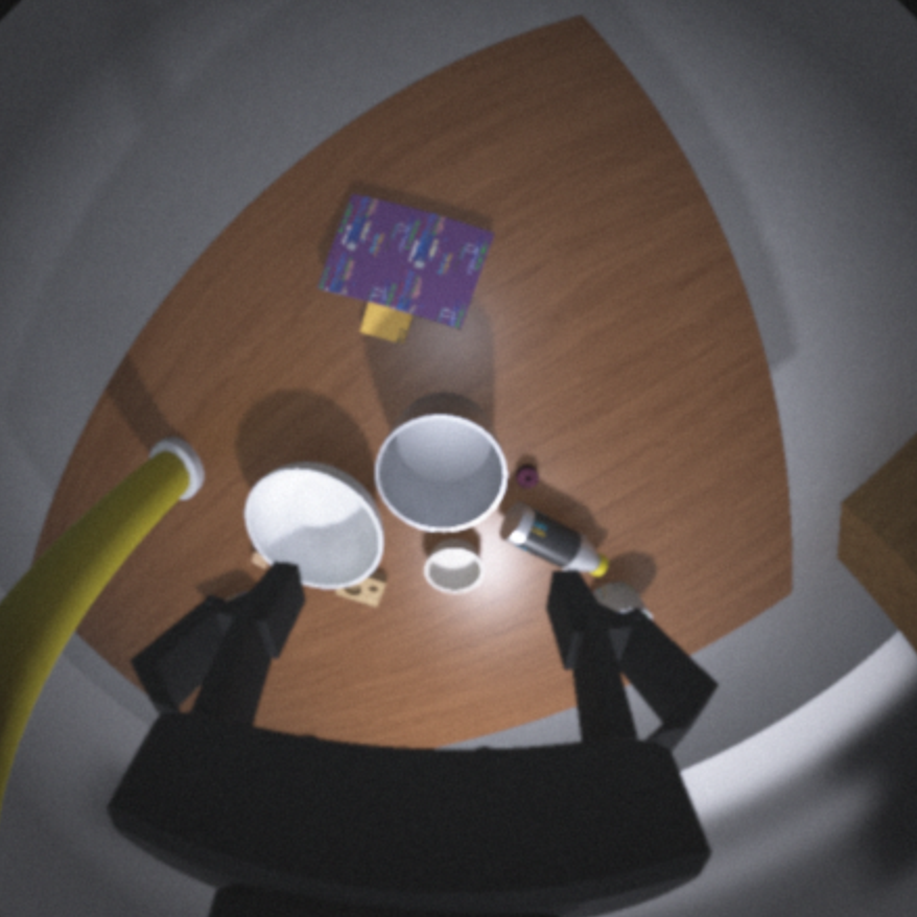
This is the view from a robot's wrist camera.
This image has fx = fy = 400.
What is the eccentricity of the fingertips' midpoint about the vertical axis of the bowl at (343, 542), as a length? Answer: 22.8 cm.
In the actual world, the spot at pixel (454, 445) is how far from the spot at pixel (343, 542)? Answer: 20.1 cm.
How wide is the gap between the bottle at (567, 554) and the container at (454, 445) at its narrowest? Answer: 5.9 cm.
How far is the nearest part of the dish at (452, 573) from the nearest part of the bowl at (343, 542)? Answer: 6.5 cm.
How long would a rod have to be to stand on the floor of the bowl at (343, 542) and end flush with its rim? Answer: 6.0 cm.
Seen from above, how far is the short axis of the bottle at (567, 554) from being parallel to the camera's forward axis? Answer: 31 deg.
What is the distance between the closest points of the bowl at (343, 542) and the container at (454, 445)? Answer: 3.4 cm.
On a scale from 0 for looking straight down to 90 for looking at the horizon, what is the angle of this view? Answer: 26 deg.
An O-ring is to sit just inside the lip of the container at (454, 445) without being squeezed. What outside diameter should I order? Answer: 11.8 cm.
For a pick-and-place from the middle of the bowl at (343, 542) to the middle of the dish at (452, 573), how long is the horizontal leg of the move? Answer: 18.6 cm.
